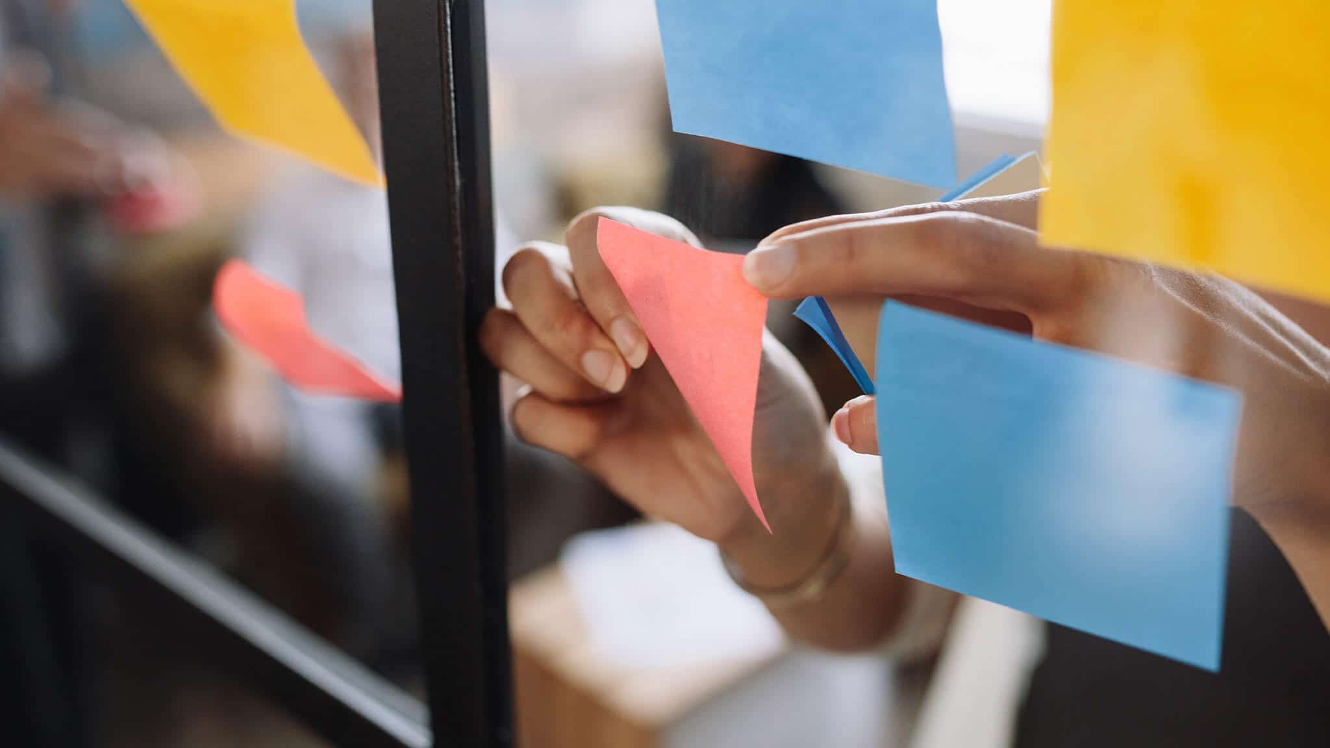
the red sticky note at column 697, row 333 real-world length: 7.9 centimetres
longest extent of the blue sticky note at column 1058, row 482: 7.9 centimetres
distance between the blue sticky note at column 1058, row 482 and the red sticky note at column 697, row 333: 8.4 centimetres
